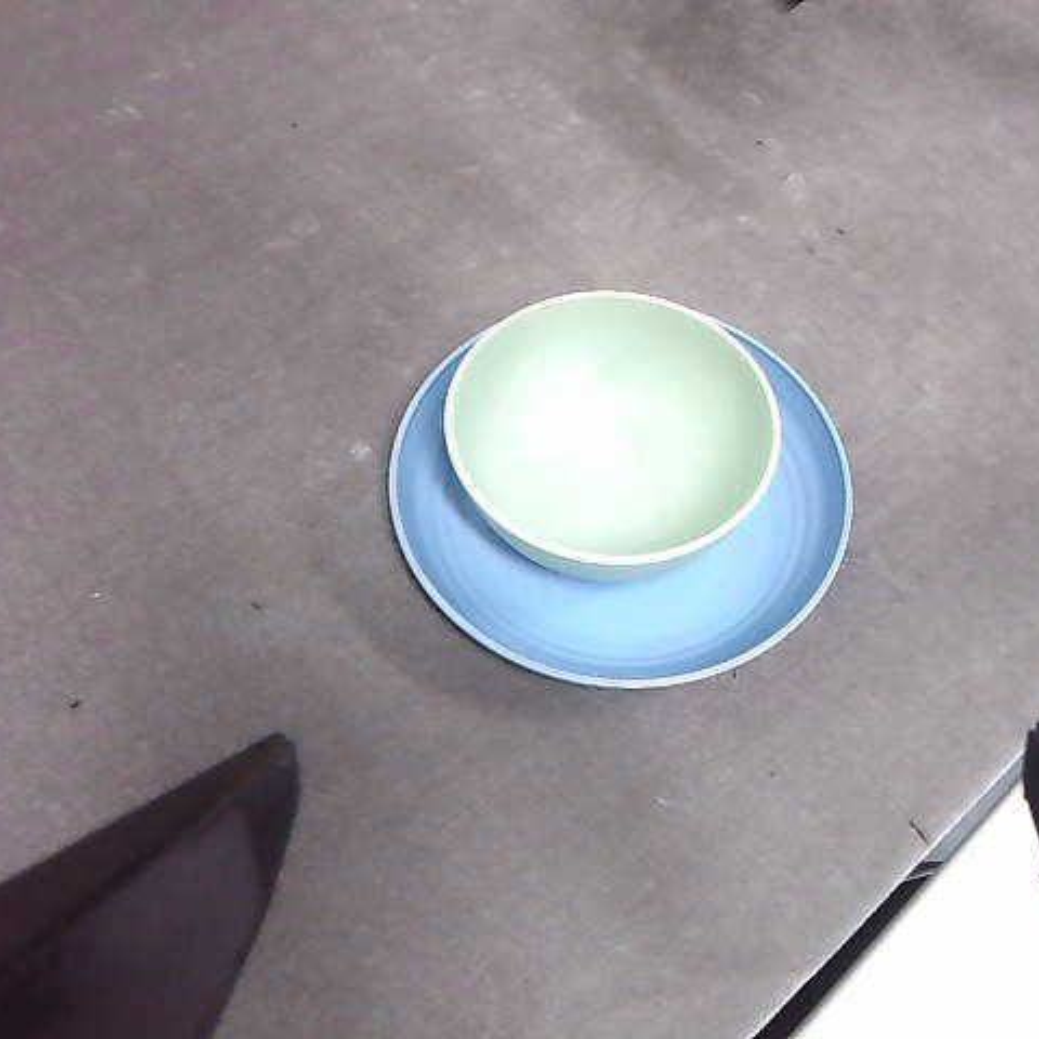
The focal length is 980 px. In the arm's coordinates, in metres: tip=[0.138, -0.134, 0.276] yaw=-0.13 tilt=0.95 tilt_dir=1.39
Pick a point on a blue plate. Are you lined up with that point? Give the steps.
Blue plate: at (689, 622)
Going straight down, the gripper lands at: (619, 1030)
Offset right in the picture ~ 0.026 m
Offset up in the picture ~ 0.150 m
Picture right, in the arm's axes = (cos(yaw), sin(yaw)) = (cos(-0.13), sin(-0.13)) = (0.992, -0.130)
Picture up, in the arm's axes = (-sin(yaw), cos(yaw)) = (0.130, 0.992)
Move = offset right * picture right + offset up * picture up = 0.026 * (0.992, -0.130) + 0.150 * (0.130, 0.992) = (0.045, 0.145) m
New position = tip + move = (0.138, -0.134) + (0.045, 0.145) = (0.183, 0.011) m
Distance to move = sqrt(0.045**2 + 0.145**2) = 0.152 m
Lined up (within 0.02 m)? 0.152 >= 0.02, so no
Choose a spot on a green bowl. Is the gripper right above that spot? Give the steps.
Green bowl: at (609, 416)
Going straight down, the gripper lands at: (619, 1030)
Offset right in the picture ~ -0.010 m
Offset up in the picture ~ 0.252 m
Picture right, in the arm's axes = (cos(yaw), sin(yaw)) = (cos(-0.13), sin(-0.13)) = (0.992, -0.130)
Picture up, in the arm's axes = (-sin(yaw), cos(yaw)) = (0.130, 0.992)
Move = offset right * picture right + offset up * picture up = -0.010 * (0.992, -0.130) + 0.252 * (0.130, 0.992) = (0.023, 0.251) m
New position = tip + move = (0.138, -0.134) + (0.023, 0.251) = (0.161, 0.117) m
Distance to move = sqrt(0.023**2 + 0.251**2) = 0.252 m
Lined up (within 0.02 m)? 0.252 >= 0.02, so no
